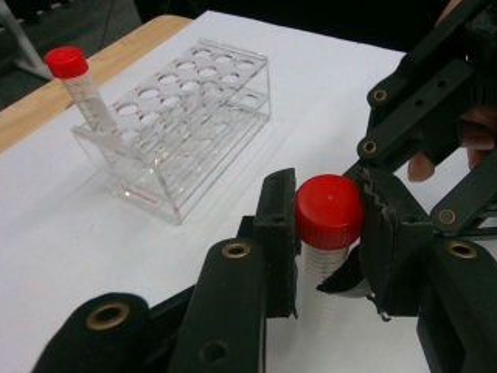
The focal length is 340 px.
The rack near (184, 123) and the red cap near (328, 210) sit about 8.0 inches from each other.
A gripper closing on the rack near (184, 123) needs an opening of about 4.1 inches.
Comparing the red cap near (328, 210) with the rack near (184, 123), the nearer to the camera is the red cap.
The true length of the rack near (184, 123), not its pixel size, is 7.1 inches.
